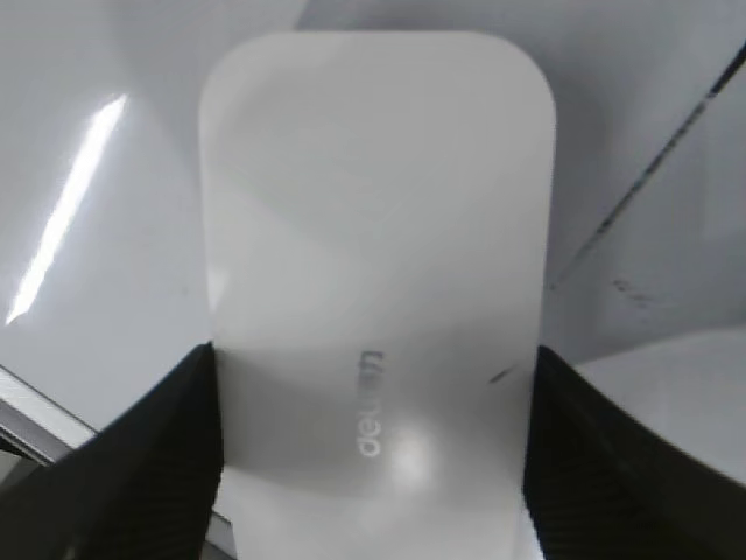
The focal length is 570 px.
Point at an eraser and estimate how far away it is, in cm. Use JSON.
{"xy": [373, 258], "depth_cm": 9.9}
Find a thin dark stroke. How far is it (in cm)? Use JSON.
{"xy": [666, 152], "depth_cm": 12.5}
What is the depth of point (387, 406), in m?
0.106
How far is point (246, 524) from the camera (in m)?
0.118
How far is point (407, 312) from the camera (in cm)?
10.1
